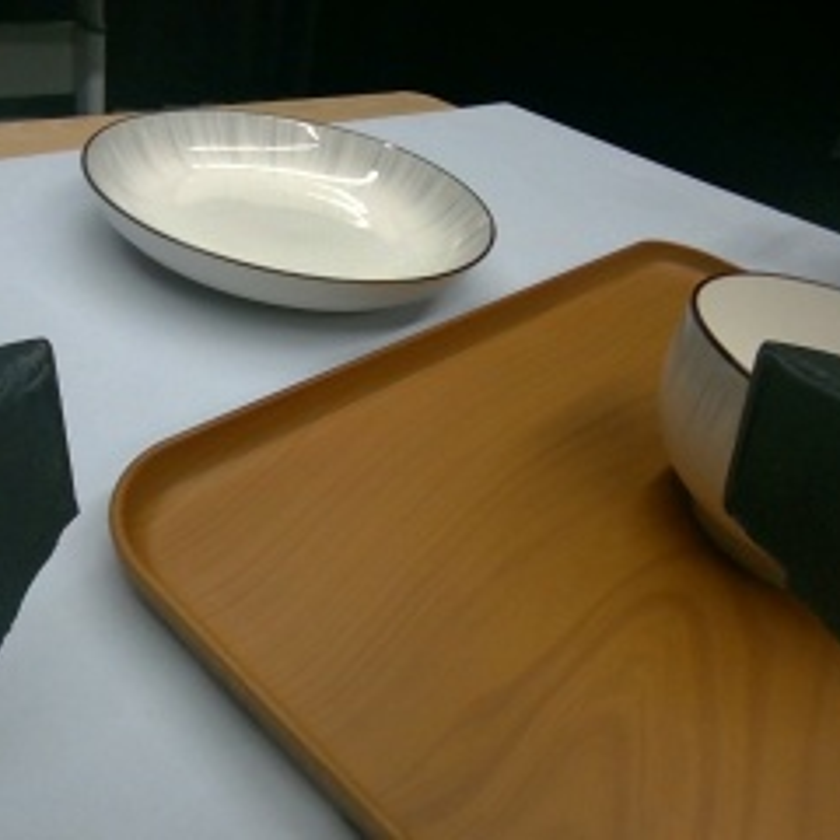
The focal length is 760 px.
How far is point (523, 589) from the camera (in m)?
0.21
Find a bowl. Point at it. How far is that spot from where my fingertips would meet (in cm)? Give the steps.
Where the fingertips would meet: pixel (380, 387), depth ≈ 10.8 cm
Bowl: pixel (281, 208), depth ≈ 37.7 cm
Ahead = object depth - fingertip depth = 37.7 - 10.8 = 26.9 cm
Right of the fingertips ≈ -3.7 cm
Down from the fingertips ≈ -10.1 cm
Total distance = sqrt(ahead^2 + right^2 + down^2) = sqrt(26.9^2 + (-3.7)^2 + (-10.1)^2) = 29.0 cm
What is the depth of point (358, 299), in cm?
28.0
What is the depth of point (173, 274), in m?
0.31
